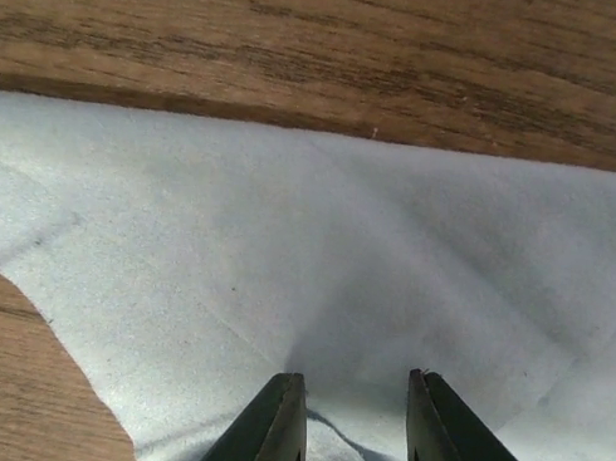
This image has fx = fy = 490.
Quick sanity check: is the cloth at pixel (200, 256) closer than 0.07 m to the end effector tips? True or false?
True.

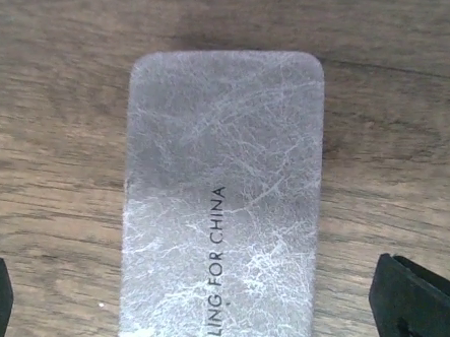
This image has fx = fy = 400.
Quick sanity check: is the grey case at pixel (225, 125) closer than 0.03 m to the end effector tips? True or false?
False.

